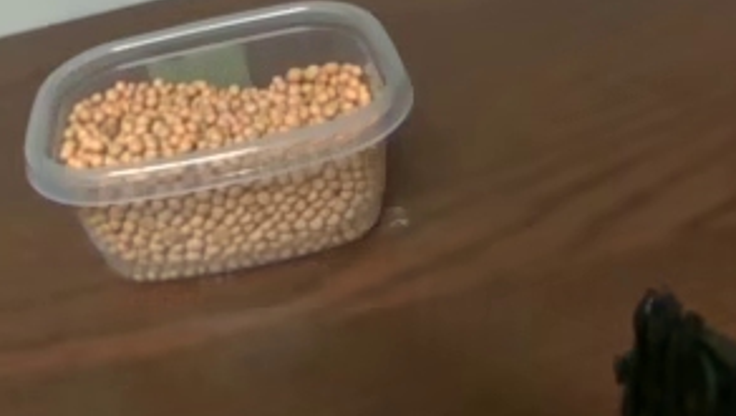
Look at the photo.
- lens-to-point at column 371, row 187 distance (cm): 34.0
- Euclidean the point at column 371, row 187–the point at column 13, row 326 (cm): 16.4
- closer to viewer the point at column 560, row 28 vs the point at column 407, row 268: point at column 407, row 268
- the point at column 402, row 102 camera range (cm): 32.1
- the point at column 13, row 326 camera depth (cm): 33.8
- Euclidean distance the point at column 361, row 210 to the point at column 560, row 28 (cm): 20.9
